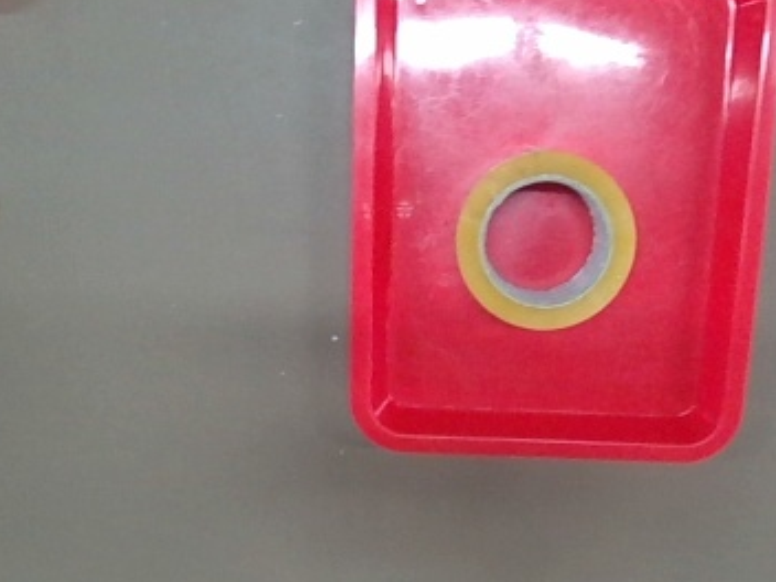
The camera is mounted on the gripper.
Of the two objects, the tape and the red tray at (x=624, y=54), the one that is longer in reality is the red tray.
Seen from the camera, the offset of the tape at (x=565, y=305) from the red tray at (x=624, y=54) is 4 cm to the left, 16 cm down and 1 cm back.
